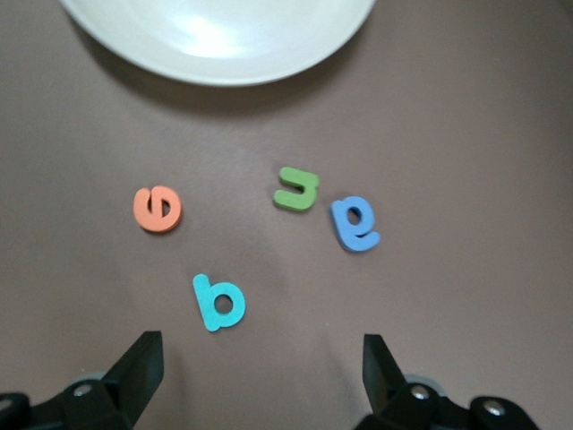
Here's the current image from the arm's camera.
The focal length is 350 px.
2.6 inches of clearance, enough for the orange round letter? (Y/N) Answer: Y
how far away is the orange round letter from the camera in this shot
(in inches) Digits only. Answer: 7.6
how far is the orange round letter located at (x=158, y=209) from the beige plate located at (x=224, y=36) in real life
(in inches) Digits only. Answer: 4.6
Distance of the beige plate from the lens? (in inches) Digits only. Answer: 8.6
